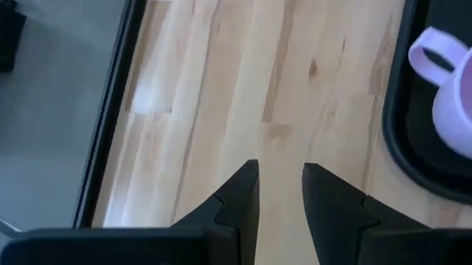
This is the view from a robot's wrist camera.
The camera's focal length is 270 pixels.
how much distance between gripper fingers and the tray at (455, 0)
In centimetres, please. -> 27.1 cm.
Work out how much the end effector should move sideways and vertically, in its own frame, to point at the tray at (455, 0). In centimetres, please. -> Right: 18.0 cm, up: 8.0 cm.
